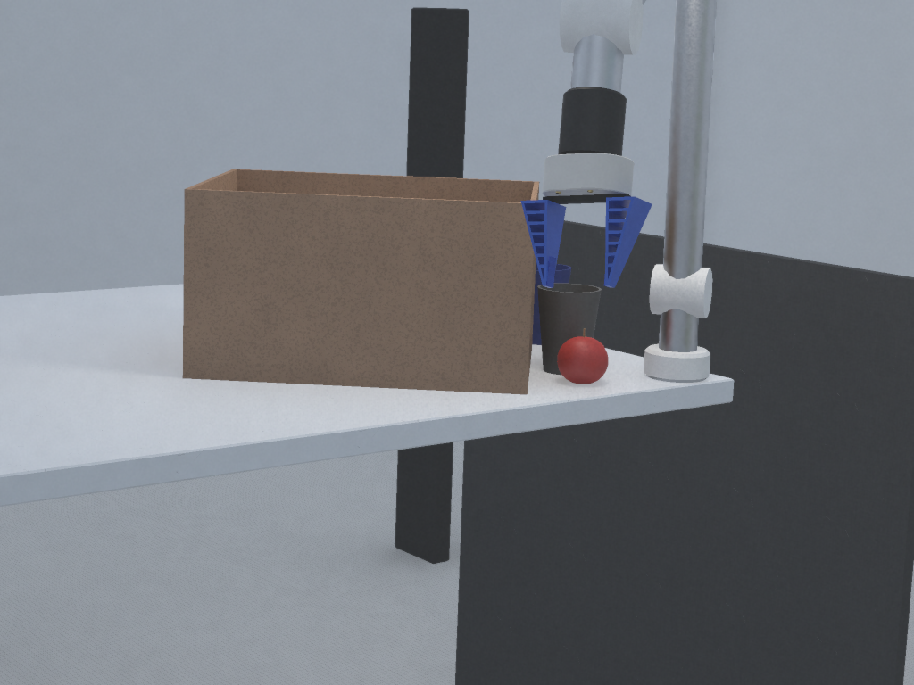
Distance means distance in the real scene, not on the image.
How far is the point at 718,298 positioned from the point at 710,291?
51.3 centimetres

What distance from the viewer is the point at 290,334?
6.668ft

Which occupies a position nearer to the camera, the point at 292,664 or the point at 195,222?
the point at 195,222

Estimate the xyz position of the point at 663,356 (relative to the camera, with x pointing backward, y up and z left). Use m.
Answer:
(-2.128, -0.017, -0.249)

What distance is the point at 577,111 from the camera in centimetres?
161.7

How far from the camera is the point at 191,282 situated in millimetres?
2029

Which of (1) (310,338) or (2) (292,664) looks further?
(2) (292,664)

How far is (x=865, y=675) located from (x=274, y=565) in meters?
2.140

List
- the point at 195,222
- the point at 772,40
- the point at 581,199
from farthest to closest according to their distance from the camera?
1. the point at 772,40
2. the point at 195,222
3. the point at 581,199

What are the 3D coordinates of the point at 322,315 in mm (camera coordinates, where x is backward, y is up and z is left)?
(-2026, 31, 154)

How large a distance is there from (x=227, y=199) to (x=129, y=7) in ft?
11.245

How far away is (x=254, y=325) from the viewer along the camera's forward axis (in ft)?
6.670

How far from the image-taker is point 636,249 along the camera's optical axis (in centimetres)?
279.6

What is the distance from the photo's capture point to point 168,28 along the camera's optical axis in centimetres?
532.3

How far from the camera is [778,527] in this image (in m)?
2.603

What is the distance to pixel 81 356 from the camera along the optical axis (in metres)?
2.159

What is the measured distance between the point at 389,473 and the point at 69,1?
1.681 m

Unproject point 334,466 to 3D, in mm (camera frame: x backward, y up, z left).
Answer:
(-5367, -376, 373)

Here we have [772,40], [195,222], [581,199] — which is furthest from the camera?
[772,40]

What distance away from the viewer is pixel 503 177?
596.8cm

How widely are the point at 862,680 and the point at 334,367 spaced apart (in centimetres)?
96.4

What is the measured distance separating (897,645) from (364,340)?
0.930 m

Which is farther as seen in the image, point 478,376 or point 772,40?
point 772,40
